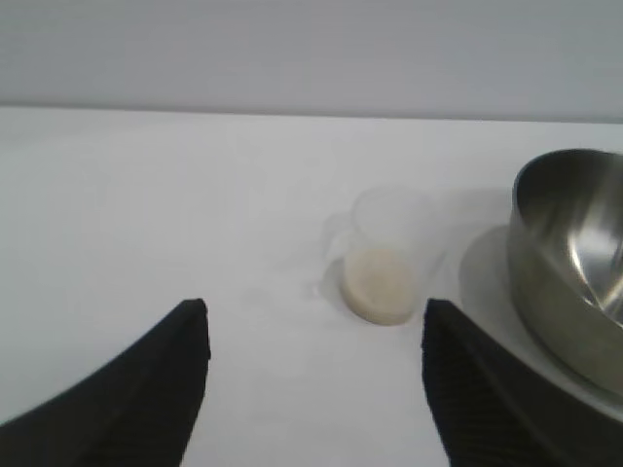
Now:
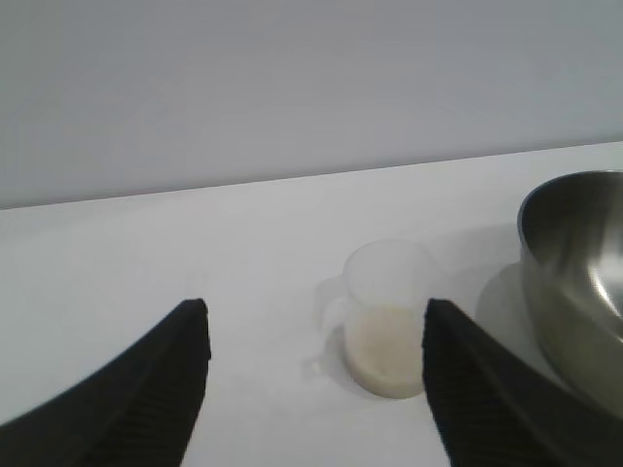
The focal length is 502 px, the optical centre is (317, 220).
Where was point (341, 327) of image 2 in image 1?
[341, 259]
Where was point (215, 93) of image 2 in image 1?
[246, 25]
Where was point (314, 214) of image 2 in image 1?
[326, 156]
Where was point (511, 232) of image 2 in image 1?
[503, 196]
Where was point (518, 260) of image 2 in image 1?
[507, 223]
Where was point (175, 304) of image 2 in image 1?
[193, 220]
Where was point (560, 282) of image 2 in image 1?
[540, 247]
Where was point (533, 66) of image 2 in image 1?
[554, 41]
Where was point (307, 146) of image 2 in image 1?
[326, 89]
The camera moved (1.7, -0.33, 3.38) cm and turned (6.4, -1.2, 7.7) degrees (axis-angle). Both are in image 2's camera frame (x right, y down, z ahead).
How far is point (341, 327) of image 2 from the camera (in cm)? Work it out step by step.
In image 1: (341, 259)
Lens distortion: small
With the camera's turn undone = (341, 259) rotated by (-6.4, 1.2, -7.7) degrees = (361, 312)
Disparity in x = 361 - 341 = 20 px
Pixels from centre = 361 - 317 = 44 px
Depth = (focal length * move right - pixels from centre * move ahead) / disparity = (502 * 1.7 - 44 * 3.38) / 20 = (853.4 - 148.72) / 20 = 704.68 / 20 = 35.2 cm
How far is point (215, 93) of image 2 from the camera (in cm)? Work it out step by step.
In image 1: (246, 25)
Lens distortion: small
With the camera's turn undone = (246, 25) rotated by (-6.4, 1.2, -7.7) degrees = (238, 97)
Disparity in x = 238 - 215 = 23 px
Pixels from centre = 238 - 317 = -79 px
Depth = (focal length * move right - pixels from centre * move ahead) / disparity = (502 * 1.7 - (-79) * 3.38) / 23 = (853.4 - (-267.02)) / 23 = 1120.42 / 23 = 48.7 cm
